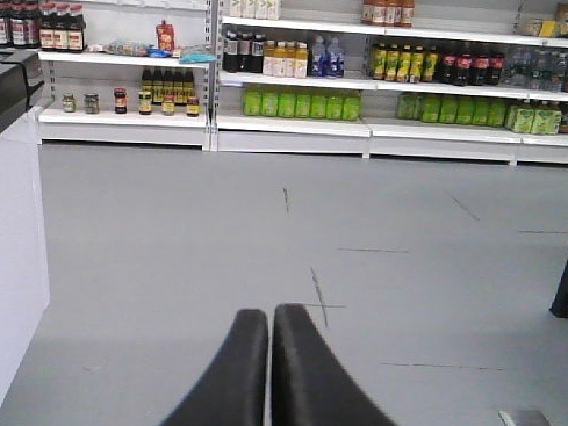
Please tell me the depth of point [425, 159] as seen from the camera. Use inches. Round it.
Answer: about 136 inches
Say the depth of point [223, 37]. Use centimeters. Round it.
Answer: about 328 centimeters
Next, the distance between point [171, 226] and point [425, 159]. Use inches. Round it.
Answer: about 70 inches
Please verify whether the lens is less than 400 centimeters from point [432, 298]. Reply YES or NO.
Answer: YES
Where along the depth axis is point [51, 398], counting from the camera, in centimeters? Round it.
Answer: about 139 centimeters
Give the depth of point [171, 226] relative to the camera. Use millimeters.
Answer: about 2300 millimeters
